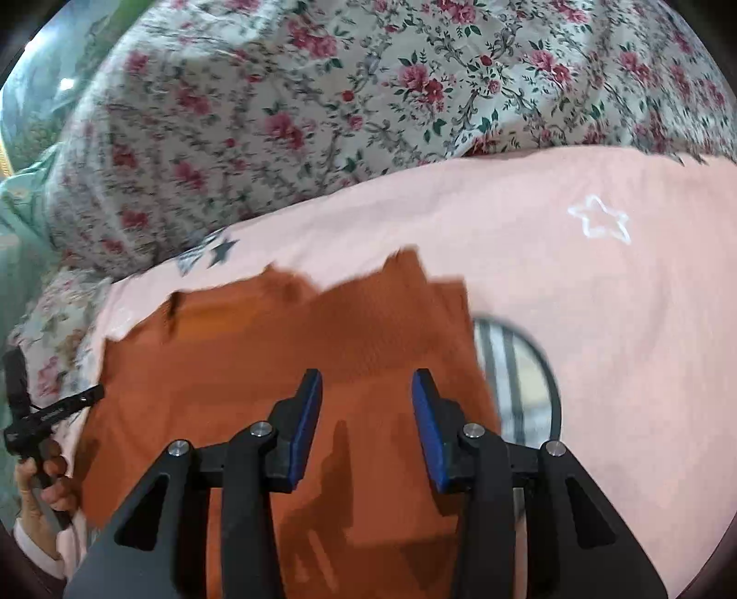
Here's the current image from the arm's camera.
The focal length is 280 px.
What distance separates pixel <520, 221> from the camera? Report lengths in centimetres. approximately 18.3 centimetres
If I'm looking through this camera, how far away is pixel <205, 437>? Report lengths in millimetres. approximately 169 millimetres
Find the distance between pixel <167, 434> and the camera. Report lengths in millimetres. approximately 180 millimetres
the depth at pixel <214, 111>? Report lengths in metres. approximately 0.214 metres
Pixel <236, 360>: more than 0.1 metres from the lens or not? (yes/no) yes
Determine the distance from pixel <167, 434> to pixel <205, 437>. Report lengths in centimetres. approximately 5.2 centimetres
